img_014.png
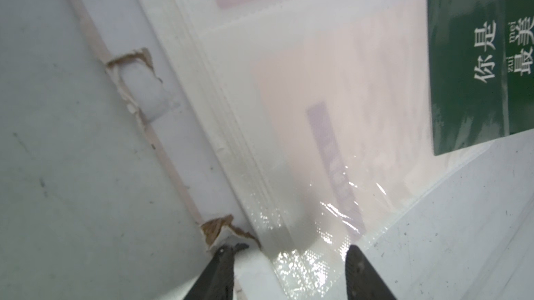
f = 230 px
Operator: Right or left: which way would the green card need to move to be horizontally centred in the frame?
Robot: left
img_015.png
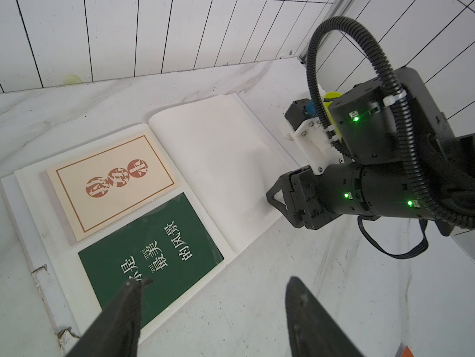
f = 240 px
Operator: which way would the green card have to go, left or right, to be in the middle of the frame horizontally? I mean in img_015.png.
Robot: right
